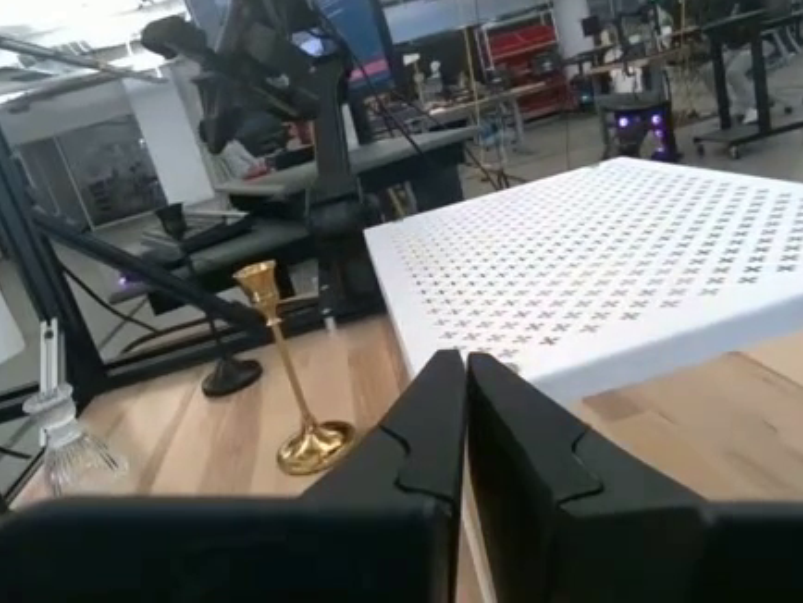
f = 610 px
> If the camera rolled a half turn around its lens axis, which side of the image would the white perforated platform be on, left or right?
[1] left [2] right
[1] left
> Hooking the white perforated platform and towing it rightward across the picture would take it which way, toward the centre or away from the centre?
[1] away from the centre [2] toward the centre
[1] away from the centre
